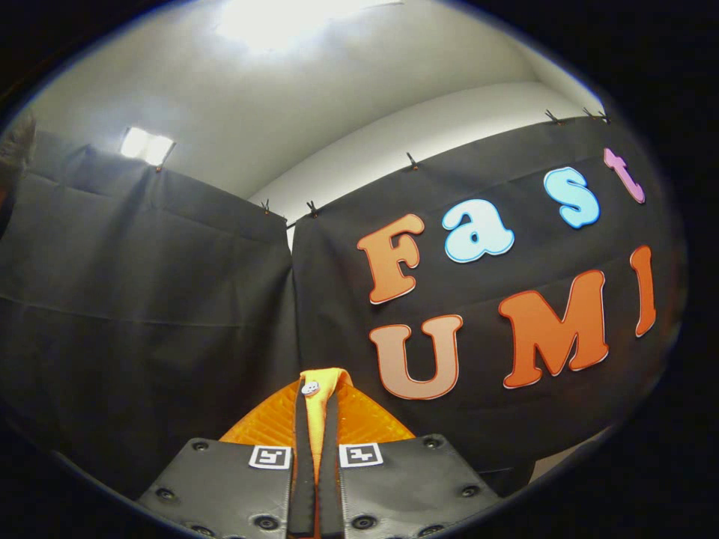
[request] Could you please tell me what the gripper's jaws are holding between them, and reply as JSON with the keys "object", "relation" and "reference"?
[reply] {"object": "orange cloth-like item", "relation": "between", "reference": "gripper jaws"}
[request] Which is the more distant of the surface at 184,403 and the surface at 161,423? Use a full sentence.
[reply] Between the surface at 184,403 and the surface at 161,423, the more distant from the lens is the surface at 184,403.
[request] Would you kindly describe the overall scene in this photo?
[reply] This is a wide, fisheye view from a gripper whose black and orange jaws are at the bottom, pinching a piece of orange material with a small white spot on it. Behind it hang black cloth curtains, and colourful cut-out letters on the right-hand one appear to spell "Fast UMI". Above the curtains are a pale wall and ceiling with bright lights.
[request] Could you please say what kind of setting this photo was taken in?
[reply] It was taken indoors, in a brightly lit area enclosed by black cloth curtains.
